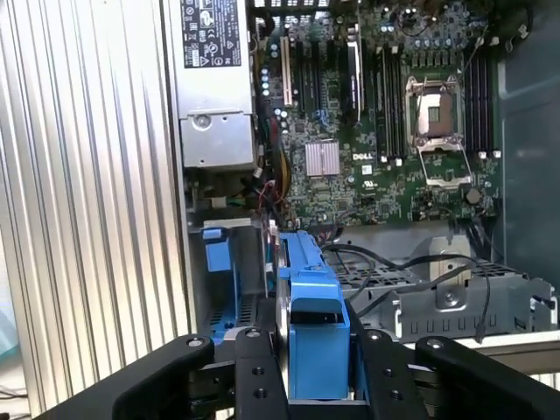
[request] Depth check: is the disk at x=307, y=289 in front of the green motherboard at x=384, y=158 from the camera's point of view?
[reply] Yes
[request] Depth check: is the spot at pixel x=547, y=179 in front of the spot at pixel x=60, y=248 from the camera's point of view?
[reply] Yes
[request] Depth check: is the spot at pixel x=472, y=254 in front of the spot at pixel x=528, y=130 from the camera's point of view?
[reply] No
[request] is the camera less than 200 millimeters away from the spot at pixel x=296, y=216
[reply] No
